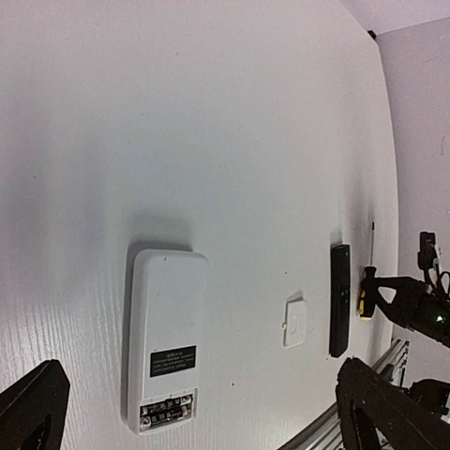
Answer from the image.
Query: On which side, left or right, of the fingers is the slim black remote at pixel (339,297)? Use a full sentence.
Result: The slim black remote at pixel (339,297) is positioned to the gripper's right.
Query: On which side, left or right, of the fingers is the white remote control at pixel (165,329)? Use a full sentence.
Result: The white remote control at pixel (165,329) is positioned to the gripper's left.
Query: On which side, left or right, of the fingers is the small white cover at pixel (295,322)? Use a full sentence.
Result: The small white cover at pixel (295,322) is positioned to the gripper's right.
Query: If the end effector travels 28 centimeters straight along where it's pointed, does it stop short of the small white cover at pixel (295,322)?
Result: Nope.
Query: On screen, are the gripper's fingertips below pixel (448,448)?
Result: Nope.
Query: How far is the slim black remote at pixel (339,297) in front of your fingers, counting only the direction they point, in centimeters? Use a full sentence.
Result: The fingertips would draw even with the slim black remote at pixel (339,297) after a forward move of 23.2 centimeters.
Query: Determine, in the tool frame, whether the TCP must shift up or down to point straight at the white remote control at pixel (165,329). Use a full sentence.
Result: For pointing at the white remote control at pixel (165,329), the required vertical shift in gripper coordinates is down.
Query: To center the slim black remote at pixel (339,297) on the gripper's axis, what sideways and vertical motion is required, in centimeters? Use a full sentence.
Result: To center the slim black remote at pixel (339,297) on the tool axis, the gripper moves 17.4 centimeters to the right and 16.0 centimeters down.
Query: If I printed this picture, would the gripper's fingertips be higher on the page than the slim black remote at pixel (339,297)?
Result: Nope.
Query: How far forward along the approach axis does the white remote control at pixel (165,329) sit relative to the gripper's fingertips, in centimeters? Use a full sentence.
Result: The fingertips would draw even with the white remote control at pixel (165,329) after a forward move of 8.6 centimeters.
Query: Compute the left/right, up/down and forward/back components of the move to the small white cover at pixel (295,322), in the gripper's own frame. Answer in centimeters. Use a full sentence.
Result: The hand-frame displacement from the fingertips to the small white cover at pixel (295,322) is 10.0 centimeters to the right, 14.8 centimeters down and 18.0 centimeters forward.
